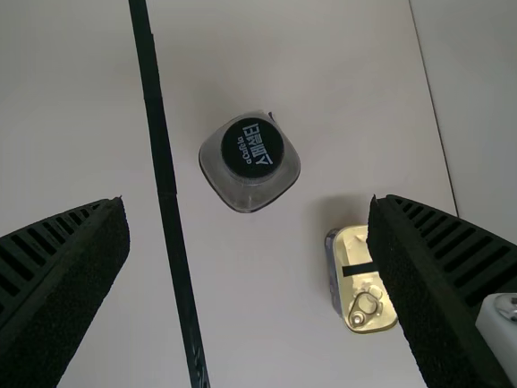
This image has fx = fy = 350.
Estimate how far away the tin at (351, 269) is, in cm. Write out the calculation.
Real size ≈ 9.9 cm
Edge pixels: (338, 230), (372, 331)
Size in pixels = √((372 − 338)² + (331 − 230)²) = 107 px
Depth = focal length × real size ÷ size in pixels = 350 × 9.9 ÷ 107 = 32.4 cm
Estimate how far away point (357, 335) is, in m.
0.371
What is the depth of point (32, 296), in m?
0.071
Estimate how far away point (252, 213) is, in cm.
37.2
